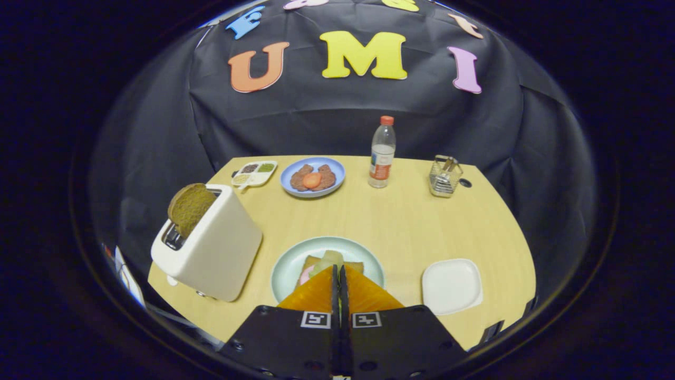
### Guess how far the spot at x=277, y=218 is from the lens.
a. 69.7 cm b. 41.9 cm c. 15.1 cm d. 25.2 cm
b.

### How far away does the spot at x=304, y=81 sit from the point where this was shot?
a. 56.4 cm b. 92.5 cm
a.

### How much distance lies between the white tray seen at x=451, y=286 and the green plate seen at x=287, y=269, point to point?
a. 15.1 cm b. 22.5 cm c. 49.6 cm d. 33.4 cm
d.

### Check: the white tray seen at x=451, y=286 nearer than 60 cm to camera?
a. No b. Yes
b.

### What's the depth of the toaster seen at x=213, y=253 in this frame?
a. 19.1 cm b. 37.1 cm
a.

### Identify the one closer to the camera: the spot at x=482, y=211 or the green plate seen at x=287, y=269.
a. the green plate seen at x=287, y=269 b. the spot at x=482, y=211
a.

